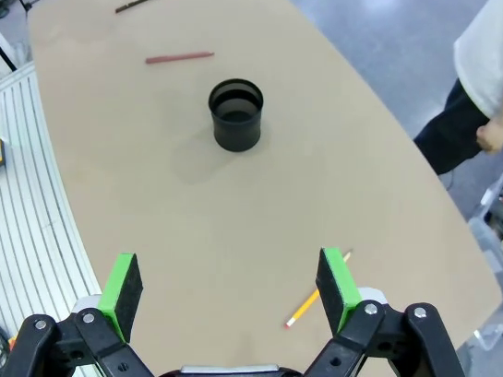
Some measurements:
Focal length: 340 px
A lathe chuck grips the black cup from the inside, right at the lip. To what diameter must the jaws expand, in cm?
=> 7.8
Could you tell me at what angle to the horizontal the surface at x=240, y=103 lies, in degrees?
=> 84
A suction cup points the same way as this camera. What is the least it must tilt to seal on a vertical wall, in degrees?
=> 71
